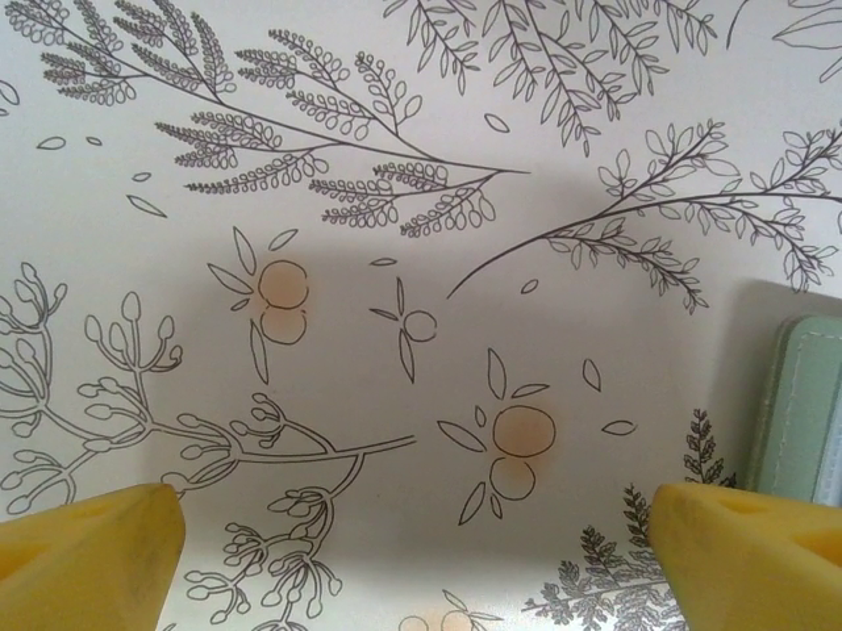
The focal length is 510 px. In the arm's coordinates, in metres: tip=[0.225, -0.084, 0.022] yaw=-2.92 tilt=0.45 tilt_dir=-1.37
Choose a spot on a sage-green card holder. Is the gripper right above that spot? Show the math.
Sage-green card holder: at (796, 452)
Where the gripper would land: (434, 482)
Offset right in the image ≈ 0.074 m
Offset up in the image ≈ 0.005 m
Image right, in the arm's axes = (cos(yaw), sin(yaw)) = (cos(-2.92), sin(-2.92)) = (-0.976, -0.220)
Image up, in the arm's axes = (-sin(yaw), cos(yaw)) = (0.220, -0.976)
Move = offset right × image right + offset up × image up = 0.074 × (-0.976, -0.220) + 0.005 × (0.220, -0.976) = (-0.071, -0.021) m
New position = tip + move = (0.225, -0.084) + (-0.071, -0.021) = (0.154, -0.105) m
Distance to move = √((-0.071)² + (-0.021)²) = 0.074 m
Lined up (within 0.02 m)? 0.074 ≥ 0.02, so no
